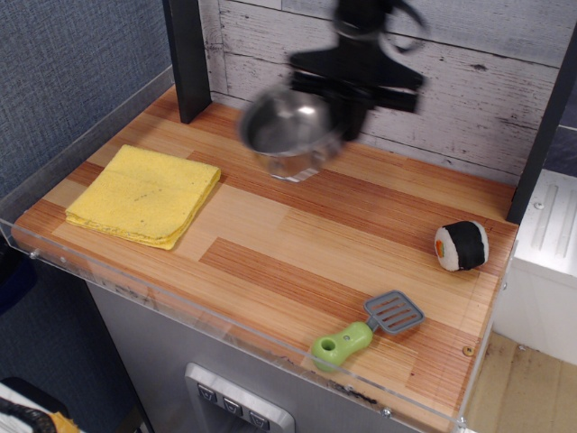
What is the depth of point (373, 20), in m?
0.352
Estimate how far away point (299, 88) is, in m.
0.431
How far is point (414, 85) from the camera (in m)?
0.396
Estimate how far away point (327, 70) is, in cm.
40.4
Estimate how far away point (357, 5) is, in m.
0.348
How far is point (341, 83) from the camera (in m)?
0.422
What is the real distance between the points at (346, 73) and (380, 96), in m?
0.036
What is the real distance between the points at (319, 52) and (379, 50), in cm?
4.5
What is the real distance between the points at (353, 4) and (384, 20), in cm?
2.8
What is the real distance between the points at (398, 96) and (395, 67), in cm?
2.2
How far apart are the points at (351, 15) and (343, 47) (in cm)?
2.5
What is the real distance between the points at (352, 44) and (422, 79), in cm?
6.2
